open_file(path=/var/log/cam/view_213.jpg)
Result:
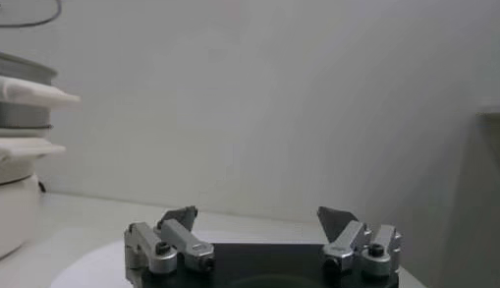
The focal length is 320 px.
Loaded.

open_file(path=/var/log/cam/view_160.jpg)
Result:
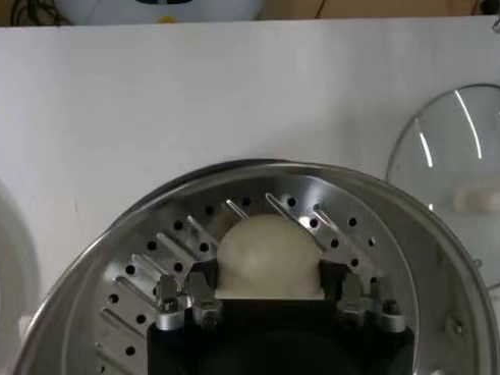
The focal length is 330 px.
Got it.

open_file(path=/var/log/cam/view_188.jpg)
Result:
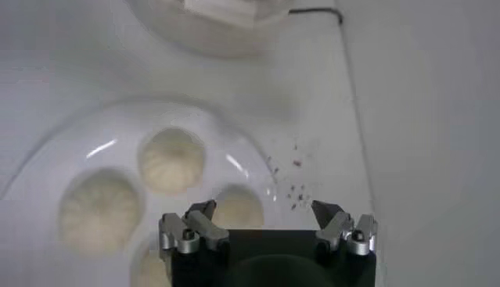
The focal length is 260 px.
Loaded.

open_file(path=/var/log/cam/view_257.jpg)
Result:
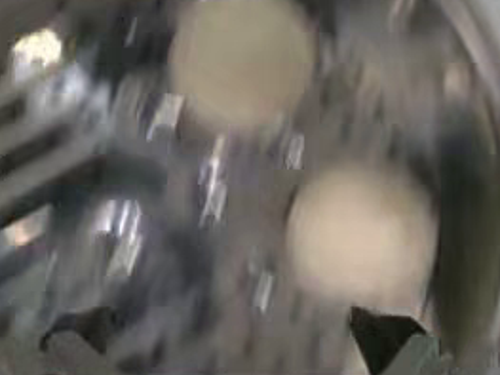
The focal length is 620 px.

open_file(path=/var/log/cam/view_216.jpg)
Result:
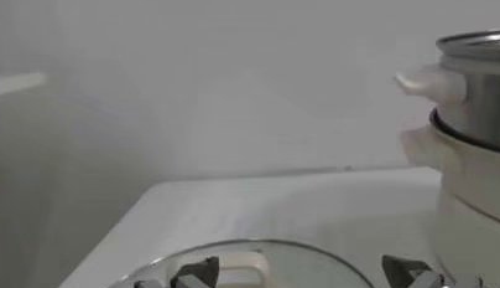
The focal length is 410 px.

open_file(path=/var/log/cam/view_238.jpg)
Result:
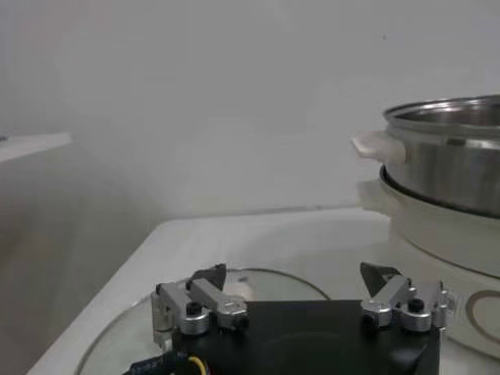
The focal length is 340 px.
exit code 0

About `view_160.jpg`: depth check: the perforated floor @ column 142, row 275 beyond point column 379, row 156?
No.
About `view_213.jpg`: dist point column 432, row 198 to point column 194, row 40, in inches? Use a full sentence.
Going straight from point column 432, row 198 to point column 194, row 40 covers 24.5 inches.
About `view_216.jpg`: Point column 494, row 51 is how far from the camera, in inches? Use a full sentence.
Along the camera's viewing axis, point column 494, row 51 is 10.6 inches out.
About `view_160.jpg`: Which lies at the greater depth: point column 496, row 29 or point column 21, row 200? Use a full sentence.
From the camera's viewpoint, the farther of point column 496, row 29 and point column 21, row 200 is point column 21, row 200.
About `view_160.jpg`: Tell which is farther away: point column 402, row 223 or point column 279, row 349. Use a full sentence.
Given point column 402, row 223 and point column 279, row 349, the farther one from the lens is point column 402, row 223.
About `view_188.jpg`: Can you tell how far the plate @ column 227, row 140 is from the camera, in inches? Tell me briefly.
The depth of the plate @ column 227, row 140 is 14.6 inches.
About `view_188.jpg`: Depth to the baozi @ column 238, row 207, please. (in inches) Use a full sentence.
The photo places the baozi @ column 238, row 207 at a depth of 14.2 inches.
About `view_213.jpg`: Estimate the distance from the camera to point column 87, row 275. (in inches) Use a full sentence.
The distance from the camera to point column 87, row 275 is 12.0 inches.
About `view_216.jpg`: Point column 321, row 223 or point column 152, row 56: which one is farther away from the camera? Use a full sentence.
From the camera's viewpoint, the farther of point column 321, row 223 and point column 152, row 56 is point column 152, row 56.
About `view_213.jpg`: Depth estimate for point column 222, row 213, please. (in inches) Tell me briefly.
Point column 222, row 213 is at a depth of 26.7 inches.
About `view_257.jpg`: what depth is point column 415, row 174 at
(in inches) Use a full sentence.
Point column 415, row 174 lies at roughly 12.6 inches from the camera.
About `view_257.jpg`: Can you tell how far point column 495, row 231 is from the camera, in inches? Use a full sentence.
Along the camera's viewing axis, point column 495, row 231 is 11.7 inches out.
